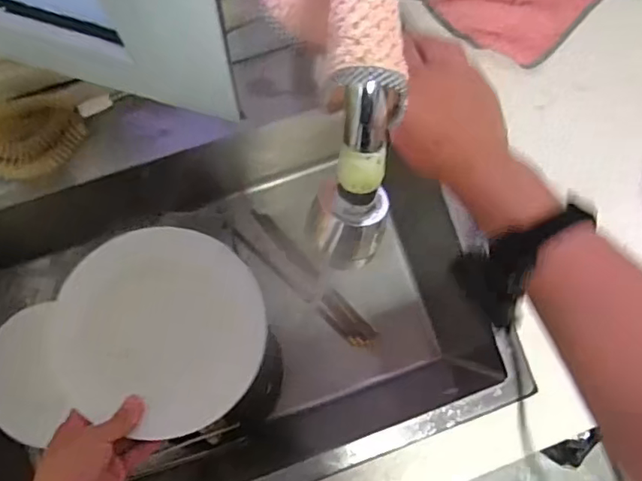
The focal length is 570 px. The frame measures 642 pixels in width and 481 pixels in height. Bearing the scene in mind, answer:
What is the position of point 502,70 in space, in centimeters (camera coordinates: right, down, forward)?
(20.4, -18.9, 64.7)

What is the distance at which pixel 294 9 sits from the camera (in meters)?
0.35

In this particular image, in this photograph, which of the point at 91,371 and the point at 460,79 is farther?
the point at 91,371

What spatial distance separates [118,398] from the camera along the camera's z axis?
1.908ft

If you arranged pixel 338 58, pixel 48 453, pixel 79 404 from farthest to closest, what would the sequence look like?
pixel 79 404 > pixel 48 453 > pixel 338 58

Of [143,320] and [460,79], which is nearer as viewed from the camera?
[460,79]

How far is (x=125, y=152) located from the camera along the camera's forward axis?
61.9cm

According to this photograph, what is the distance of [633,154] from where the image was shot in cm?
65.4

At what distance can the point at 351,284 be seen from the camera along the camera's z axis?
0.81 metres

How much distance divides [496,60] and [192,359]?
1.518 feet

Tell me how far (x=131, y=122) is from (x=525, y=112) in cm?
43.4

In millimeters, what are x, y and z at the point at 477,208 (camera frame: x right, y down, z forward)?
(115, -23, 415)

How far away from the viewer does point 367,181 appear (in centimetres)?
32.8

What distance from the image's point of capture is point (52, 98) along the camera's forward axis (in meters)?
0.59

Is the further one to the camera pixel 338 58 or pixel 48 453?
pixel 48 453

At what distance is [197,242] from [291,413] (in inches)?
13.01

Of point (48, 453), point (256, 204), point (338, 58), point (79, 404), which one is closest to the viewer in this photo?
point (338, 58)

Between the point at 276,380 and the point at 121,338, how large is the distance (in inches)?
10.27

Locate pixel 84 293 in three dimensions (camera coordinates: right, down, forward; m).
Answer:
(-0.243, 0.055, 0.601)

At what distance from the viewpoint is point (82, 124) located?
0.61m

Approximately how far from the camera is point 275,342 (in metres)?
0.79

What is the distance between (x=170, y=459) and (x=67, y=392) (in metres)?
0.20

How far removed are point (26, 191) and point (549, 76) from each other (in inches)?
23.12
